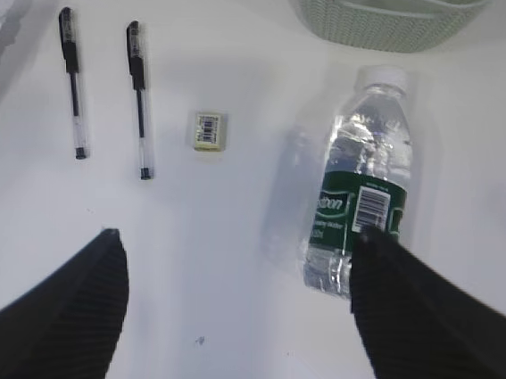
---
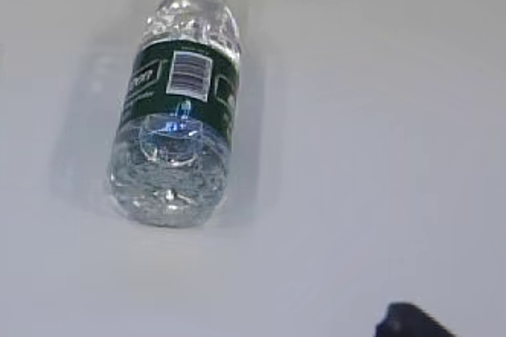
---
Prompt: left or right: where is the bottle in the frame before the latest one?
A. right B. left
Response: A

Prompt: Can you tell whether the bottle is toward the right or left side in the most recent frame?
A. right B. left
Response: B

